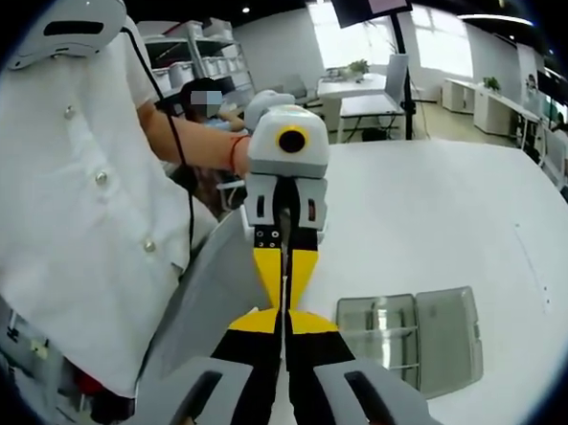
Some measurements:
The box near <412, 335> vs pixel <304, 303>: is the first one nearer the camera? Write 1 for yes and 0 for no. 1
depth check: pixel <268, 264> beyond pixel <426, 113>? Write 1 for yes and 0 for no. 0
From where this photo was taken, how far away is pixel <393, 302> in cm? Approx. 24.3 cm
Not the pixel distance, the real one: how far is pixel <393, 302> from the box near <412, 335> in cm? Approx. 6.1 cm
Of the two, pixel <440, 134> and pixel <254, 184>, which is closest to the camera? Pixel <254, 184>
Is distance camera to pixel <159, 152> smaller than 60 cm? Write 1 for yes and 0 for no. 1
